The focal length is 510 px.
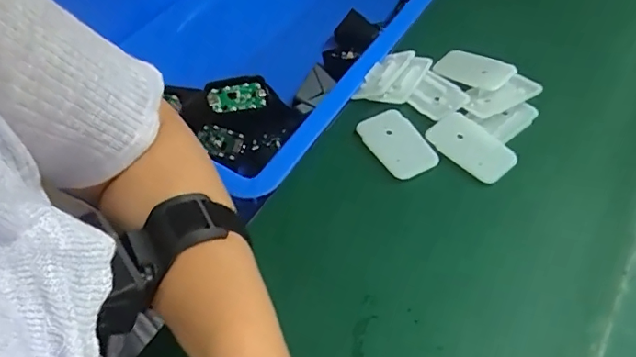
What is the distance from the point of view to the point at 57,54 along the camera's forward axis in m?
0.244

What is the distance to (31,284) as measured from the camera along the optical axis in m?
0.190

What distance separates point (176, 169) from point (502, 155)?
0.815 feet

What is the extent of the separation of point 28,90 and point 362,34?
19.28 inches

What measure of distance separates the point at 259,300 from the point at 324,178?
7.04 inches

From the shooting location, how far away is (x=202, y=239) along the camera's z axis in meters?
0.275

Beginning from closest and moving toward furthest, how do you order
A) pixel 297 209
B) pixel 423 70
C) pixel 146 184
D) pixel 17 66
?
pixel 17 66, pixel 146 184, pixel 297 209, pixel 423 70

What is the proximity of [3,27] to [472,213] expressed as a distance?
31.3 cm

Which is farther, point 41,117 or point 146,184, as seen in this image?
point 146,184

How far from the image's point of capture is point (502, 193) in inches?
15.40

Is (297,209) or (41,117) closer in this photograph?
(41,117)

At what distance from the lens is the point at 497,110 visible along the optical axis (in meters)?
0.430

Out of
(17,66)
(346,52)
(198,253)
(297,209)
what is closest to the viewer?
(17,66)

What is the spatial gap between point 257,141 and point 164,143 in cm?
22.5

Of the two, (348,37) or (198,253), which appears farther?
(348,37)

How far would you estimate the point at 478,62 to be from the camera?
1.530ft

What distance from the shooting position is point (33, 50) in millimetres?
231

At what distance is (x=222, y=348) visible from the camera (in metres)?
0.235

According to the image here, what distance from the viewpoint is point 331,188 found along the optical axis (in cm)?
41.2

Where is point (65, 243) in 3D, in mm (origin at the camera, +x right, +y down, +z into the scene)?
(-97, 25, 196)

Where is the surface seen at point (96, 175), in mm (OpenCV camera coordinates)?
(-127, -2, 292)

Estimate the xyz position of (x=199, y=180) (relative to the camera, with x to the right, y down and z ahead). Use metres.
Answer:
(-0.077, 0.001, 0.335)

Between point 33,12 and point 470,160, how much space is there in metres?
0.312
